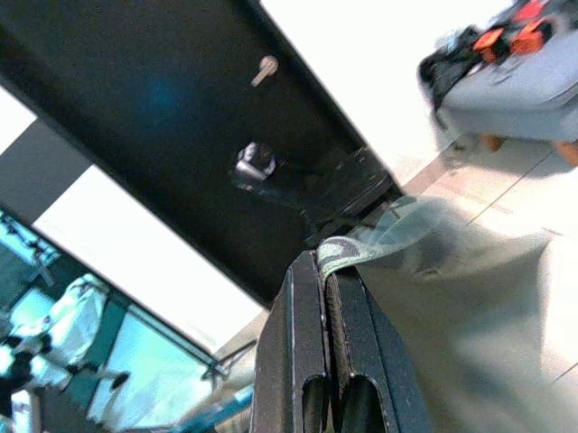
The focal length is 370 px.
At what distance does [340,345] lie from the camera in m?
0.072

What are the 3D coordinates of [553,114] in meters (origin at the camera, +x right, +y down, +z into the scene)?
(0.689, -0.254, 0.944)

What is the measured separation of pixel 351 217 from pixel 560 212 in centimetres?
57.4

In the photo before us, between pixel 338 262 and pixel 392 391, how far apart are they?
0.035 meters

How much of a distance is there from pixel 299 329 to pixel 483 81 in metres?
1.244

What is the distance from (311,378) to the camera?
0.068 meters

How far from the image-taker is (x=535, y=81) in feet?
3.087

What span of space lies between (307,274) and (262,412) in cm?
3.4

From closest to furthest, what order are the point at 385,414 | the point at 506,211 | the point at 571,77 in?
the point at 385,414 → the point at 571,77 → the point at 506,211

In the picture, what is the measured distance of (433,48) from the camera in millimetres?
1300

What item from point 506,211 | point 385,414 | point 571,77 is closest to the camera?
point 385,414

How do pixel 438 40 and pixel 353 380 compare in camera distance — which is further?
pixel 438 40

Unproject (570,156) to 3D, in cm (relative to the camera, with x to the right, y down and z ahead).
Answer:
(82.3, -16.1, 106.0)

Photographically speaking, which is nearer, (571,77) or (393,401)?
(393,401)

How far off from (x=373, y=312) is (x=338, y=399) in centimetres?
2.1

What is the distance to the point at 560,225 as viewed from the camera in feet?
3.229

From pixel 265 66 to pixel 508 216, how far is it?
0.937 m

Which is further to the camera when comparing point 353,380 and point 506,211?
point 506,211

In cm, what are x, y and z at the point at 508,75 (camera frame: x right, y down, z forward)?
(62.4, -38.6, 102.7)

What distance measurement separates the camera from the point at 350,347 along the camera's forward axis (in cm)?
7.1

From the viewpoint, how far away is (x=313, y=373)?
66mm

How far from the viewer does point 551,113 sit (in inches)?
37.15

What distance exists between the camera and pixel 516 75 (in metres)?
1.007
